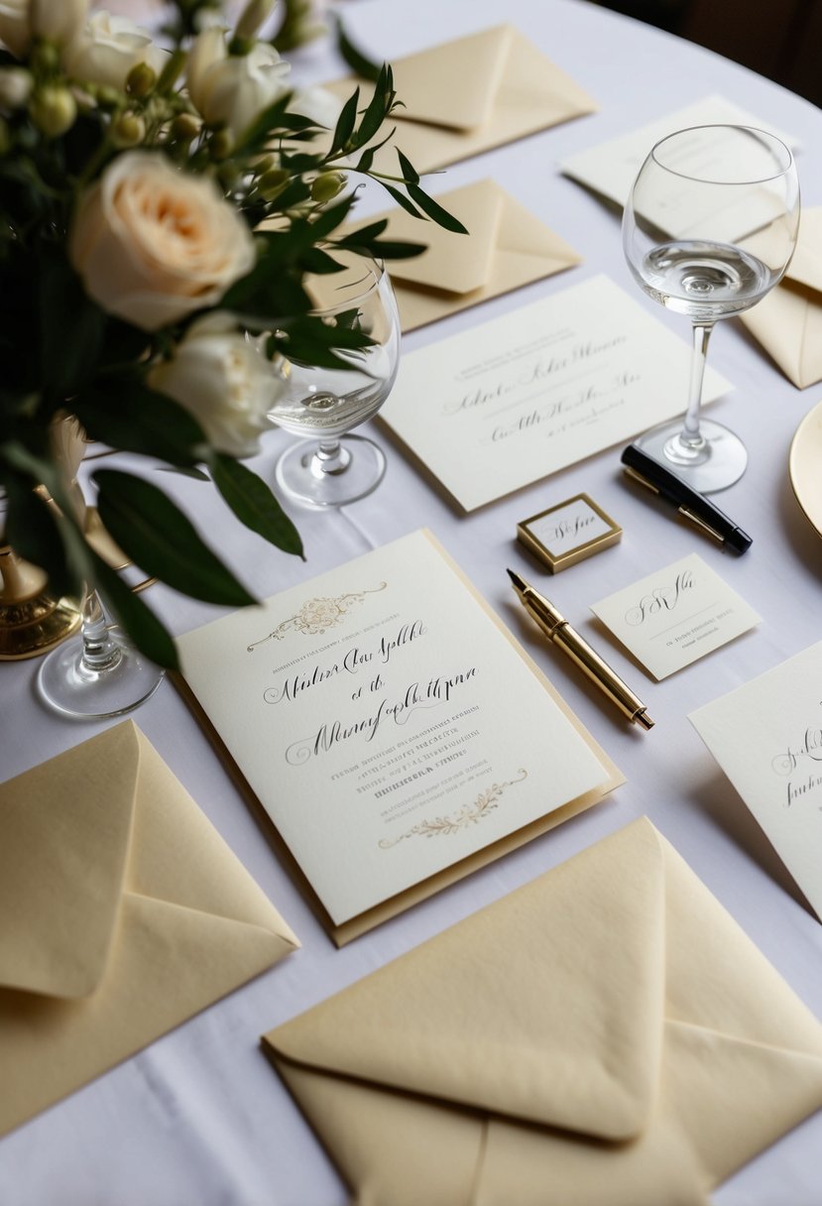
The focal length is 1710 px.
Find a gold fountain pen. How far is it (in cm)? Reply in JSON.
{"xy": [580, 652], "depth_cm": 79.0}
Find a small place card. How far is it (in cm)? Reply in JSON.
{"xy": [676, 615], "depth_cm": 81.0}
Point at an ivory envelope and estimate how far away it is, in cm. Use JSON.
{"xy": [471, 98], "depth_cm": 107.2}
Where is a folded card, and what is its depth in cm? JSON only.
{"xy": [389, 730], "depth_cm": 76.9}
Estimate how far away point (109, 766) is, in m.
0.751
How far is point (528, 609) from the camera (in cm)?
81.2
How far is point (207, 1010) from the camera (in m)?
0.696
